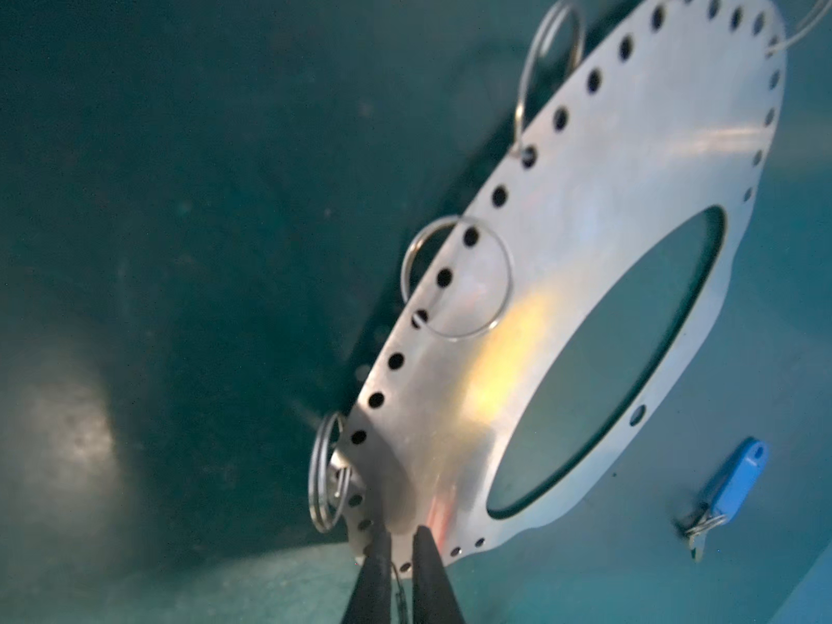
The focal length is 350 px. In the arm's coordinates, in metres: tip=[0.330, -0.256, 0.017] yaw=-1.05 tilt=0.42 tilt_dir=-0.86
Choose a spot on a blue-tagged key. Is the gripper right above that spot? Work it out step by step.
Blue-tagged key: pixel (752, 453)
Going straight down, the gripper lands at: (385, 527)
Gap right in the image ≈ 0.211 m
Gap up in the image ≈ -0.038 m, after correcting for the viewing angle (in raw pixels, the point is above the landing spot)
Image right, in the arm's axes = (cos(yaw), sin(yaw)) = (cos(-1.05), sin(-1.05)) = (0.498, -0.867)
Image up, in the arm's axes = (-sin(yaw), cos(yaw)) = (0.867, 0.498)
Move = gap right · image right + gap up · image up = 0.211 · (0.498, -0.867) + (-0.038) · (0.867, 0.498) = (0.072, -0.202) m
Goal = tip + move = (0.330, -0.256) + (0.072, -0.202) = (0.402, -0.458) m
Length of the move = √(0.072² + (-0.202)²) = 0.214 m
Lined up (within 0.02 m)? 0.214 ≥ 0.02, so no
